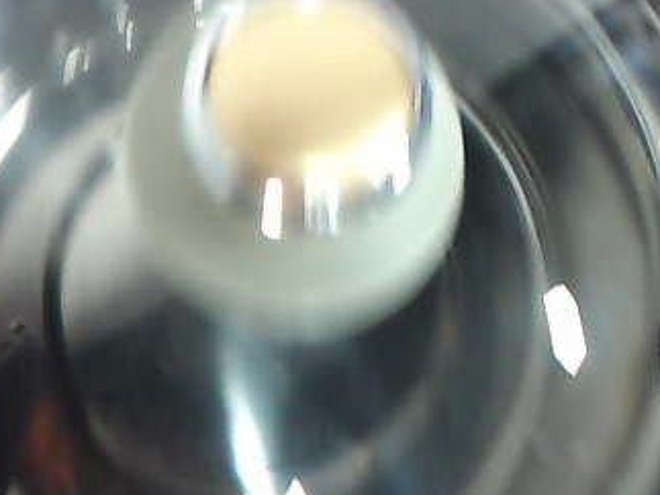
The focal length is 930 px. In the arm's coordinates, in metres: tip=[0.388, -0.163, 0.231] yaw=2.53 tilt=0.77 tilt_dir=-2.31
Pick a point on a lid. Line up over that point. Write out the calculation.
Lid: pixel (219, 68)
Where the gripper would land: (284, 470)
Error right in the picture ≈ -0.021 m
Error up in the picture ≈ 0.058 m
Picture right, in the arm's axes = (cos(yaw), sin(yaw)) = (cos(2.53), sin(2.53)) = (-0.819, 0.574)
Picture up, in the arm's axes = (-sin(yaw), cos(yaw)) = (-0.574, -0.819)
Move = error right × picture right + error up × picture up = -0.021 × (-0.819, 0.574) + 0.058 × (-0.574, -0.819) = (-0.016, -0.060) m
Target = tip + move = (0.388, -0.163) + (-0.016, -0.060) = (0.372, -0.223) m
Length of the move = √((-0.016)² + (-0.060)²) = 0.062 m
Lined up before moving (within 0.02 m)? 0.062 ≥ 0.02, so no
